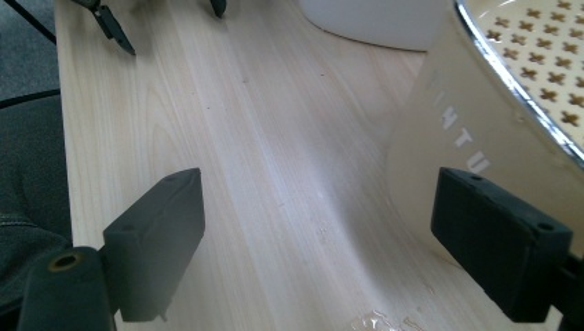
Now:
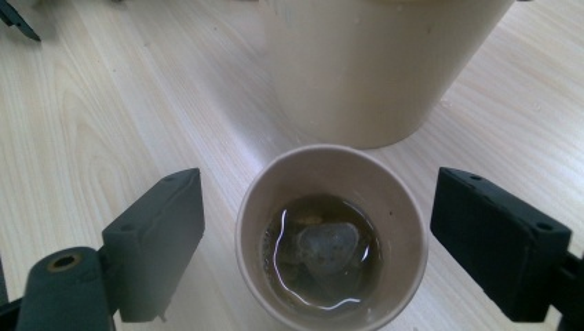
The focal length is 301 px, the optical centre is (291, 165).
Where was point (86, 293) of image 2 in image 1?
on the gripper
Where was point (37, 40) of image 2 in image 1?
[132, 54]
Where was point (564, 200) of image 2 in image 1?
out of view
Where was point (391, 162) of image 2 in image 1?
hidden
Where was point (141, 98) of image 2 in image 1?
[235, 150]
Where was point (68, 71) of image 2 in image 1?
[160, 98]
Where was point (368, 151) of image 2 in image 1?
hidden
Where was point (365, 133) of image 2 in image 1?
hidden
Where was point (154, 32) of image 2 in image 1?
[255, 66]
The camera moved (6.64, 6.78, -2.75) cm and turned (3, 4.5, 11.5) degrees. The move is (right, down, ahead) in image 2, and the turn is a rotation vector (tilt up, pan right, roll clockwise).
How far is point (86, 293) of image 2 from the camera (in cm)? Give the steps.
Same point in image 1: it moves with the camera, so can't triangulate
Depth ≈ 5.2 cm
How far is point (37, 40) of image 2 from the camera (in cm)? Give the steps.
Same point in image 1: (132, 54)
Lens distortion: small
Without the rotation = (132, 54) rotated by (-3, -4.5, -11.5) degrees = (85, 104)
Parallax in y = 104 - 40 = 64 px
Pixels from centre = 104 - 165 = -61 px
Depth = (focal length × move down - pixels from centre × move ahead) / parallax = (301 × 6.78 - (-61) × (-2.75)) / 64 = (2040.78 - 167.75) / 64 = 1873.03 / 64 = 29.3 cm
